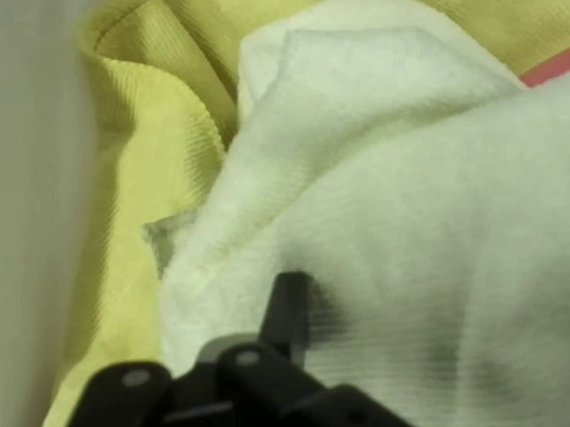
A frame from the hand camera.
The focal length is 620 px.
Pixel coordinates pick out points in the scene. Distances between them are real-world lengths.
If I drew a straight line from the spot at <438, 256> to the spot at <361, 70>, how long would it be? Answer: In the real scene, the spot at <438, 256> and the spot at <361, 70> are separated by 5.1 centimetres, point to point.
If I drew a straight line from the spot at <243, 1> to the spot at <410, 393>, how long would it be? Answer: In the real scene, the spot at <243, 1> and the spot at <410, 393> are separated by 16.4 centimetres, point to point.
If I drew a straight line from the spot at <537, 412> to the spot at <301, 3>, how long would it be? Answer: In the real scene, the spot at <537, 412> and the spot at <301, 3> are separated by 16.5 centimetres, point to point.
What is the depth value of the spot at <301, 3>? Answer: The distance from the camera to the spot at <301, 3> comes out to 23.3 centimetres.
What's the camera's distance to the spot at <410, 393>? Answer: From where the picture was taken, the spot at <410, 393> is about 14.6 centimetres away.
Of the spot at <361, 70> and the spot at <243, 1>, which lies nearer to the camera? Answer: Comparing the spot at <361, 70> and the spot at <243, 1>, the smaller distance from the camera belongs to the spot at <361, 70>.
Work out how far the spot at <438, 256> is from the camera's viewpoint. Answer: The spot at <438, 256> lies at roughly 14.4 centimetres from the camera.
